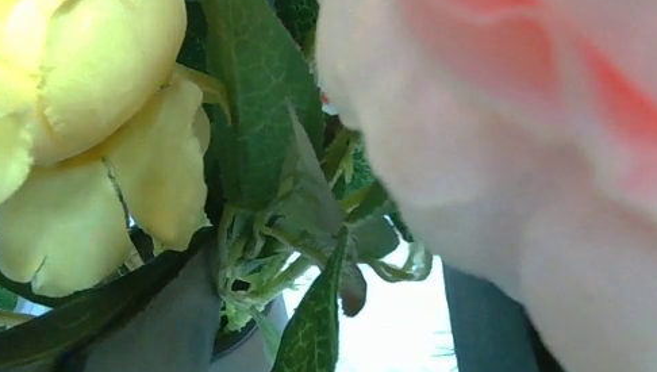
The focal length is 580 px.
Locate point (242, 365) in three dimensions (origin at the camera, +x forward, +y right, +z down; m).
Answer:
(0.220, -0.032, 0.067)

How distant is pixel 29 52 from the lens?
3.28 inches

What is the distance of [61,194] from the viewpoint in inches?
3.91

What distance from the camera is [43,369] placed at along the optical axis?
2.42 inches

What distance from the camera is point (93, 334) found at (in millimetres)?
78

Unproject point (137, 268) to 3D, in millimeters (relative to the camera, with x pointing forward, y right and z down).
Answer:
(107, -35, 15)

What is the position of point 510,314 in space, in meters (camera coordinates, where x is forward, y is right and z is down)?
(0.090, 0.028, 0.020)

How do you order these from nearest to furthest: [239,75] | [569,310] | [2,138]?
[569,310] < [2,138] < [239,75]

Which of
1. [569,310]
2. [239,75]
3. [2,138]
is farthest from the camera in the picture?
[239,75]

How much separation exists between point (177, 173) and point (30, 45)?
0.03m

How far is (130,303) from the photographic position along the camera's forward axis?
0.09m

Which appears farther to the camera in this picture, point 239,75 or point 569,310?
point 239,75

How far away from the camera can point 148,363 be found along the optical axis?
0.09 metres

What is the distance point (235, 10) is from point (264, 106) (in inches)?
0.73

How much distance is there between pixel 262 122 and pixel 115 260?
0.122 feet

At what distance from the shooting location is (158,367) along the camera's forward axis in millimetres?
99

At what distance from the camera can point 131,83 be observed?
0.09 meters

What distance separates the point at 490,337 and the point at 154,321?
56mm

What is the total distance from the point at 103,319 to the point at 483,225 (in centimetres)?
5.6

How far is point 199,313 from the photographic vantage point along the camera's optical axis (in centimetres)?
12.4

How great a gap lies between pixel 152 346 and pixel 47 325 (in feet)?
0.06

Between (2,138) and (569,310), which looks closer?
(569,310)

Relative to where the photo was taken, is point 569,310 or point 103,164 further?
point 103,164
